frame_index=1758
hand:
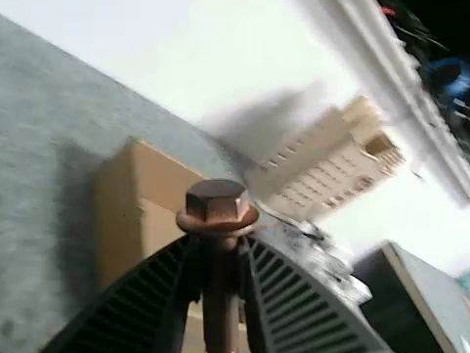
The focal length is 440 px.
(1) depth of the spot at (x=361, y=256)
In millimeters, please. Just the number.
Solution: 1230
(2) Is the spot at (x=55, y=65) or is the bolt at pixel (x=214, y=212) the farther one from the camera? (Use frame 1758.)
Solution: spot at (x=55, y=65)
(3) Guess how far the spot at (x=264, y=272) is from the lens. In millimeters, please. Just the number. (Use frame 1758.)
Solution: 105
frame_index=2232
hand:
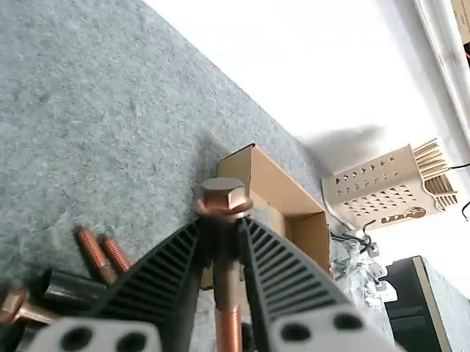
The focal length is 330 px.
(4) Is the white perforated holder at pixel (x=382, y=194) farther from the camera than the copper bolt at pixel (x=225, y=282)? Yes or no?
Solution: yes
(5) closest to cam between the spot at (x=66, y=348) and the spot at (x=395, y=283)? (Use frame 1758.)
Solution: spot at (x=66, y=348)
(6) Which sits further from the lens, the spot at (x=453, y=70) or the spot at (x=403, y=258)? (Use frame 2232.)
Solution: spot at (x=403, y=258)
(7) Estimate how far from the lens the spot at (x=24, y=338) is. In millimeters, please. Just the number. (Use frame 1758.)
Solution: 226
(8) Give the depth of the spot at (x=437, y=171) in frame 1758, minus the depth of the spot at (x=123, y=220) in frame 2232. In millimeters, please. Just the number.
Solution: 720
